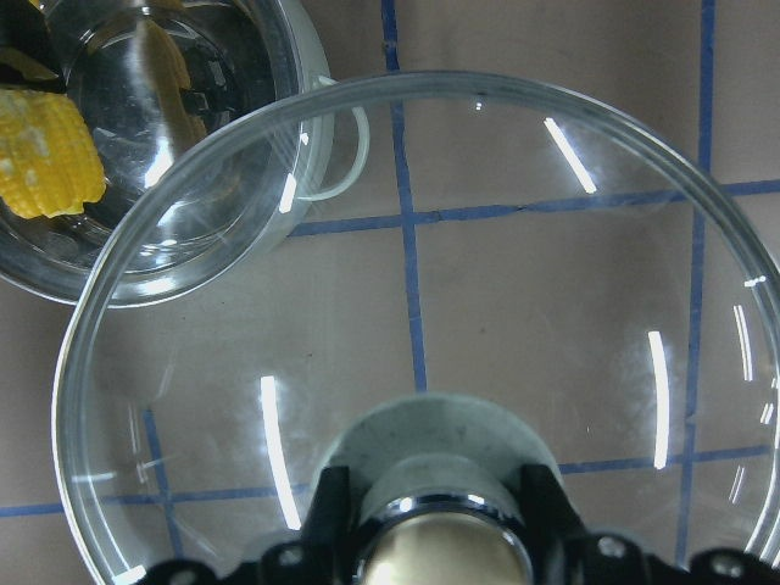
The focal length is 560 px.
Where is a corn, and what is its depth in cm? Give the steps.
Position in the image: (50, 161)
Endpoints: (52, 94), (52, 216)
Apparent span = 216 - 94 = 122 px
Actual span ≈ 6.3 cm
Depth = focal length × actual span / apparent span = 560 × 6.3 / 122 = 28.9 cm
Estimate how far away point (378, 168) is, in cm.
44.5
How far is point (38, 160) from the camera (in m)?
0.28
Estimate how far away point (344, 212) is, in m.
0.45
